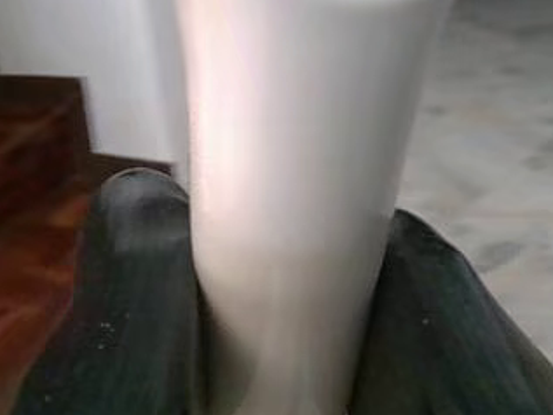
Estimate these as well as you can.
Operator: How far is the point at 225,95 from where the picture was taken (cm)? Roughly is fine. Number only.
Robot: 6
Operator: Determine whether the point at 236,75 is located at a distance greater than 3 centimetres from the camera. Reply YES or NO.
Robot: YES.
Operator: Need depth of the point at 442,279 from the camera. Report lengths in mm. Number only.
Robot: 78
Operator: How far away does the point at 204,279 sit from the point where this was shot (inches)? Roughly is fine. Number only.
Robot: 3
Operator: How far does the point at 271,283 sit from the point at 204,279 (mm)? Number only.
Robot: 8
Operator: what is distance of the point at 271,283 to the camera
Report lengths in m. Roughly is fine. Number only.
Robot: 0.07
